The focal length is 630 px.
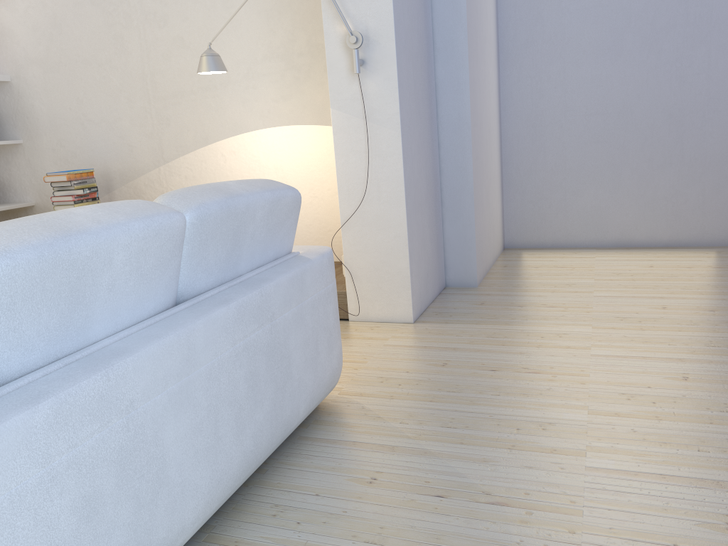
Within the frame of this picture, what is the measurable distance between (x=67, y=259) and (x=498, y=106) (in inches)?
150

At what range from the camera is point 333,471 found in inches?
73.3

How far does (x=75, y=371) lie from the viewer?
1.20 m

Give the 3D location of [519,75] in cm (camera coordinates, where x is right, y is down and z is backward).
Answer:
(111, -141, -451)

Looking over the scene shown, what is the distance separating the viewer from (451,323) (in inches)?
123

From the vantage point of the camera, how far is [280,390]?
186 cm

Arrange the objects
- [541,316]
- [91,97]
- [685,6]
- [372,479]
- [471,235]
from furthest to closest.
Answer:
[91,97] > [685,6] > [471,235] > [541,316] > [372,479]

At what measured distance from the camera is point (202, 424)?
1.49 meters

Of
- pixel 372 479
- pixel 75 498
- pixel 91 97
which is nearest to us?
pixel 75 498

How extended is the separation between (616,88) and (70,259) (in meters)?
4.05

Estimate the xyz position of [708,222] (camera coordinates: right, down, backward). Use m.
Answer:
(2.36, -0.35, -4.32)

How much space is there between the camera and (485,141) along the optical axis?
4.00m

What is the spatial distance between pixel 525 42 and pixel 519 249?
148 centimetres

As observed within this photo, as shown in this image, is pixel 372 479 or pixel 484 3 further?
pixel 484 3

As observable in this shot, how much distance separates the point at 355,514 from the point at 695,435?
41.8 inches

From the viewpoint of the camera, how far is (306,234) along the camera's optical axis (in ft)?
13.4

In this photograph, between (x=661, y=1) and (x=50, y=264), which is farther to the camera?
(x=661, y=1)

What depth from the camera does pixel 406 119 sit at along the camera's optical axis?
3.05 meters

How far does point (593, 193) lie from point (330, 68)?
2.39 meters

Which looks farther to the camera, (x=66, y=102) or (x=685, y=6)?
(x=66, y=102)

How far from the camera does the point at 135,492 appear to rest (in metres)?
1.28

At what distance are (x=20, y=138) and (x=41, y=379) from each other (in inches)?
166

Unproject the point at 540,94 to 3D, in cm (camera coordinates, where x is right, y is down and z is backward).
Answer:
(126, -127, -450)
